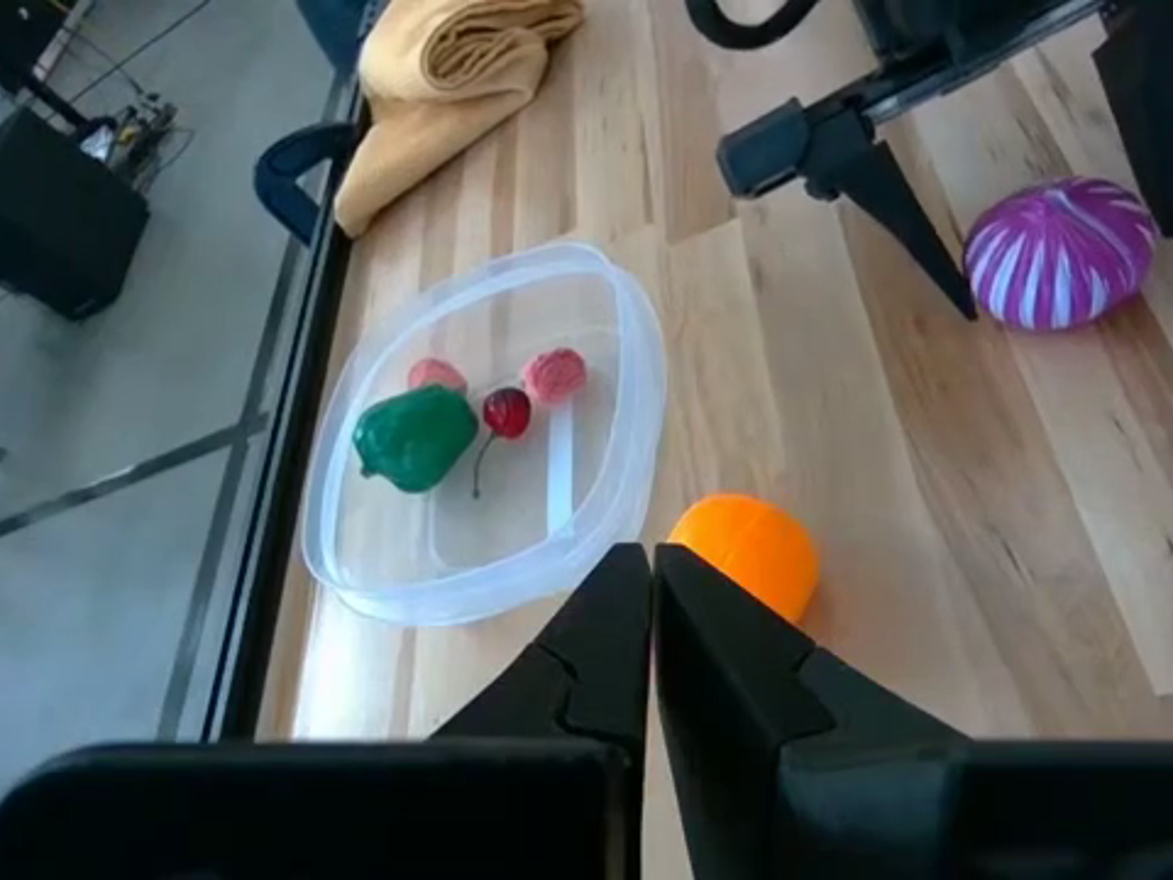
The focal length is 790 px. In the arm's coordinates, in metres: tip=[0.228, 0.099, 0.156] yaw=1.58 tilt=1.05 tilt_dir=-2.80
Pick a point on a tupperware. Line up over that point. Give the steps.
Tupperware: at (621, 367)
Spot straight below the gripper: (920, 802)
Error right in the image ≈ -0.084 m
Error up in the image ≈ 0.192 m
Image right, in the arm's axes = (cos(yaw), sin(yaw)) = (cos(1.58), sin(1.58)) = (-0.009, 1.000)
Image up, in the arm's axes = (-sin(yaw), cos(yaw)) = (-1.000, -0.009)
Move = error right × image right + error up × image up = -0.084 × (-0.009, 1.000) + 0.192 × (-1.000, -0.009) = (-0.191, -0.086) m
New position = tip + move = (0.228, 0.099) + (-0.191, -0.086) = (0.037, 0.013) m
Distance to move = √((-0.191)² + (-0.086)²) = 0.209 m
Lined up to begin with (within 0.02 m)? 0.209 ≥ 0.02, so no
